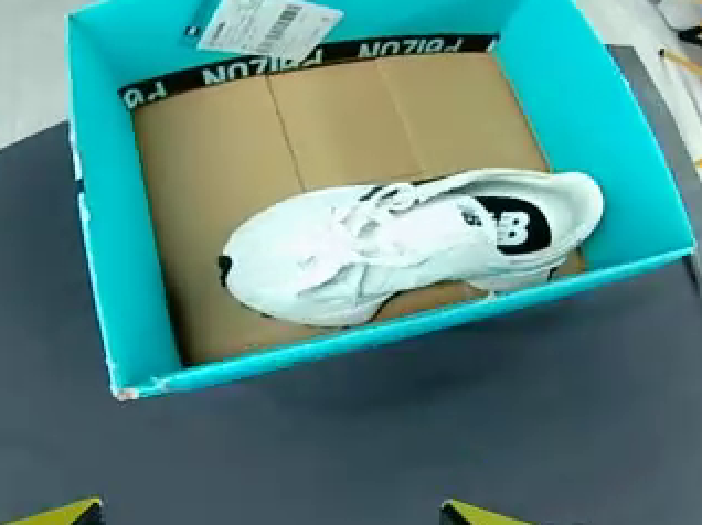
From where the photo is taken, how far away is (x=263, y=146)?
0.413m

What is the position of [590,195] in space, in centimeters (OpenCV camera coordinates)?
(18.4, -5.7, 32.1)

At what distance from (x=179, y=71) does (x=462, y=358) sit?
14.17 inches

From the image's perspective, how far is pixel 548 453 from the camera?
0.383m

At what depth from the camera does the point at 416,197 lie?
0.321 metres

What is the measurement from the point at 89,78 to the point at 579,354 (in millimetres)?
483

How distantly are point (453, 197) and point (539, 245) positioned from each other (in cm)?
9.7

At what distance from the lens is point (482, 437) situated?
0.378 m

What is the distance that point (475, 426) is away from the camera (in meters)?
0.380

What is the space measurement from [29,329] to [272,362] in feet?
0.901

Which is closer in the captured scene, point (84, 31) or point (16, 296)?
point (84, 31)

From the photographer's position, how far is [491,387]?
39.0 centimetres

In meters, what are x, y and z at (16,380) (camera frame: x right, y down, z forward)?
(-0.302, 0.099, 0.332)

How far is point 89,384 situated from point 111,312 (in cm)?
17.2

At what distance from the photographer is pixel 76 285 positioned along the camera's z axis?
36.2cm

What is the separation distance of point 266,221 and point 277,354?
0.145m

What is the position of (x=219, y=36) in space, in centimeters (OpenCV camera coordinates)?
(-10.2, -19.8, 35.4)

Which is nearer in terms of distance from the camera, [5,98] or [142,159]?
[142,159]

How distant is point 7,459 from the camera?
1.020 feet

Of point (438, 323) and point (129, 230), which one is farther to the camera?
point (129, 230)

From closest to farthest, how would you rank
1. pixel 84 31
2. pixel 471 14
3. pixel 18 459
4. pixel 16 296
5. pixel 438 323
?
pixel 438 323
pixel 84 31
pixel 18 459
pixel 16 296
pixel 471 14

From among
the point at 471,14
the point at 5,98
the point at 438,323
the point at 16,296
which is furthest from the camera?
the point at 5,98

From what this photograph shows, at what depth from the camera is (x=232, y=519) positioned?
1.089ft
